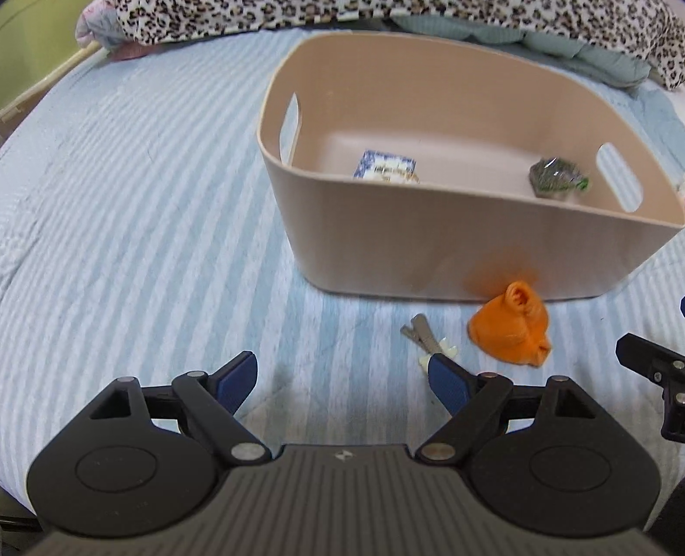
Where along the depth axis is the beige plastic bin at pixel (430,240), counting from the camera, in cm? 14.9 centimetres
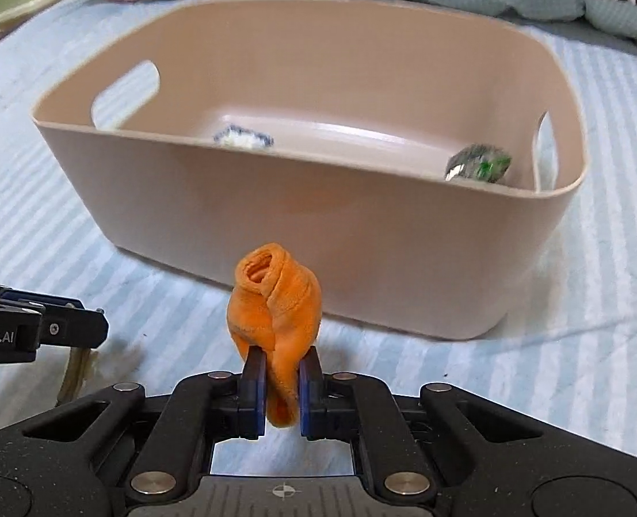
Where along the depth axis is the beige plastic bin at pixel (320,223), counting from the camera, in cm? 17.3 centimetres
